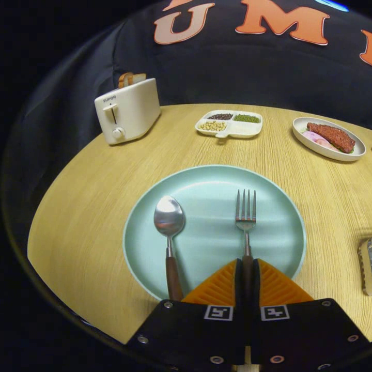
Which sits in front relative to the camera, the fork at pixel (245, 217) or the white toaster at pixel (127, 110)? I'd say the fork.
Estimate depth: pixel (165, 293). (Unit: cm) Pixel (165, 293) sits about 13.7 cm away.
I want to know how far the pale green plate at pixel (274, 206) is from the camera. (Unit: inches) Estimated at 7.3 in.
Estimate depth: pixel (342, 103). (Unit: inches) Depth: 14.5 in.
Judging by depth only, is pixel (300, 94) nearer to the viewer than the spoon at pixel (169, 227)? Nope
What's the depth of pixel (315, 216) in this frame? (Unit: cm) Approximately 16.8 cm.
